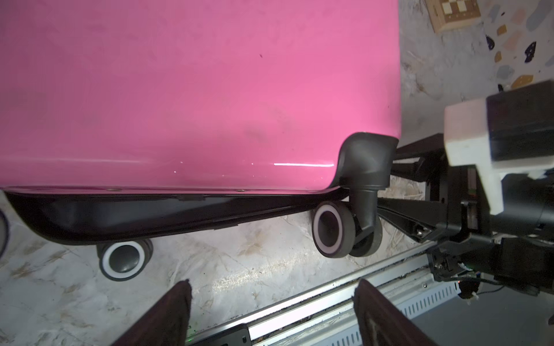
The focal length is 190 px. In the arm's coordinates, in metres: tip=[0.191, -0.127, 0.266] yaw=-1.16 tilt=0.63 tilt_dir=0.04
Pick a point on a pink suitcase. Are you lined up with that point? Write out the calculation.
Pink suitcase: pixel (187, 116)
Going straight down, the gripper lands at: (237, 225)
Error right in the picture ≈ -0.051 m
Error up in the picture ≈ 0.093 m
Picture right, in the arm's axes = (cos(yaw), sin(yaw)) = (cos(-1.16), sin(-1.16)) = (0.399, -0.917)
Picture up, in the arm's axes = (-sin(yaw), cos(yaw)) = (0.917, 0.399)
Move = error right × picture right + error up × picture up = -0.051 × (0.399, -0.917) + 0.093 × (0.917, 0.399) = (0.065, 0.084) m
New position = tip + move = (0.191, -0.127) + (0.065, 0.084) = (0.256, -0.043) m
Length of the move = √(0.065² + 0.084²) = 0.106 m
Lined up (within 0.02 m)? 0.106 ≥ 0.02, so no
